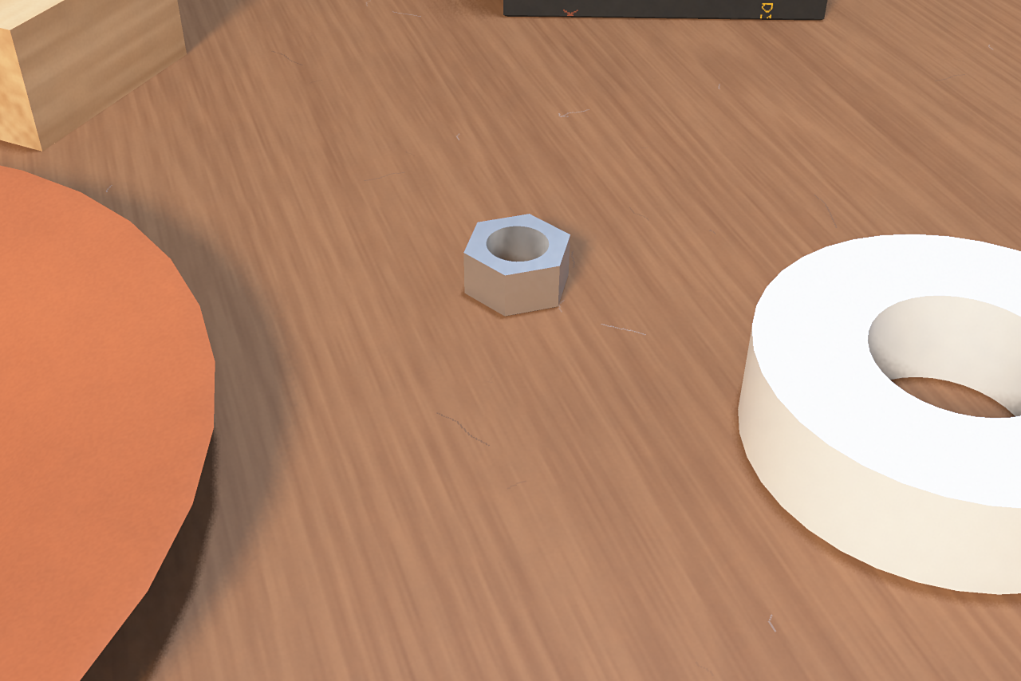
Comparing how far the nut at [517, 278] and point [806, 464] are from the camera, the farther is the nut at [517, 278].
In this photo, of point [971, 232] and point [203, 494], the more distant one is point [971, 232].
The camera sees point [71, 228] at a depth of 23.5cm.
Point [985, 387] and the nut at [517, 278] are 8.9cm apart.
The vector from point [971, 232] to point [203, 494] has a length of 17.1cm.
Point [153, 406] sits 19.7cm from the camera.
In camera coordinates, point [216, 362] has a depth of 22.8cm.
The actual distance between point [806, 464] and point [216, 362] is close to 10.9cm.
